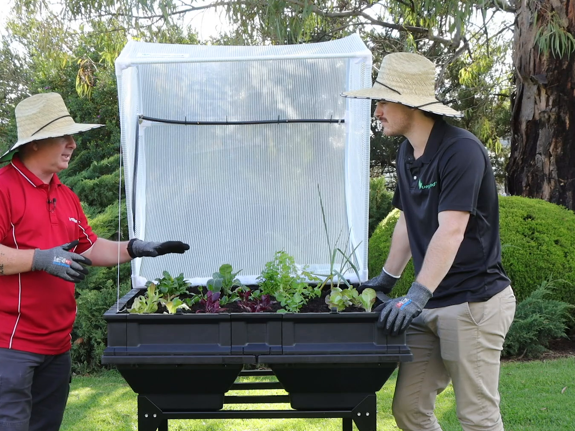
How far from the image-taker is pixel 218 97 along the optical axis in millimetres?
3132

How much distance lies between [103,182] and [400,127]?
422cm

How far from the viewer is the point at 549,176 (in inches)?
250

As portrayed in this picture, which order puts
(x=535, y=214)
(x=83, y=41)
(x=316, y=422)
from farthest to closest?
(x=83, y=41) > (x=535, y=214) > (x=316, y=422)

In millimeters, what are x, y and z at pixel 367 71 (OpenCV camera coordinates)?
(350, -635, 2958)

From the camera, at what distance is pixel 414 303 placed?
2055mm

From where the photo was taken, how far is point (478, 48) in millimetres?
7749

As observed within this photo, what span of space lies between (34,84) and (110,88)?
1.18 meters

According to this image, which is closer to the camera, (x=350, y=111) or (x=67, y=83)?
(x=350, y=111)

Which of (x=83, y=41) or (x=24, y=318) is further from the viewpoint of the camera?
(x=83, y=41)

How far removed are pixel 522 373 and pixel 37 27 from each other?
5858 mm

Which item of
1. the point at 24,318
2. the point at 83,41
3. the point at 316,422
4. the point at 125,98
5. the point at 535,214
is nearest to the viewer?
the point at 24,318

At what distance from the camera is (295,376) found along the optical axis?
6.92ft

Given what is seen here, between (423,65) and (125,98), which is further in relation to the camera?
(125,98)

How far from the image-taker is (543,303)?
4.98 meters

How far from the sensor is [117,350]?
1995mm

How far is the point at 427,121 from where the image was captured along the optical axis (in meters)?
2.40

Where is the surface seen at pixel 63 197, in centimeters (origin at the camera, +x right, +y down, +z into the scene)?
(-84, -7, 244)

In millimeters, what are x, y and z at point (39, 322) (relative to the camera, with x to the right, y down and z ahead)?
(-845, 364, 2206)

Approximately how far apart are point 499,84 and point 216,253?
6.29m

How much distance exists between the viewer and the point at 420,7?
19.3 feet

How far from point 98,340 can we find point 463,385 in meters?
3.26

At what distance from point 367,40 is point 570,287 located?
4195 mm
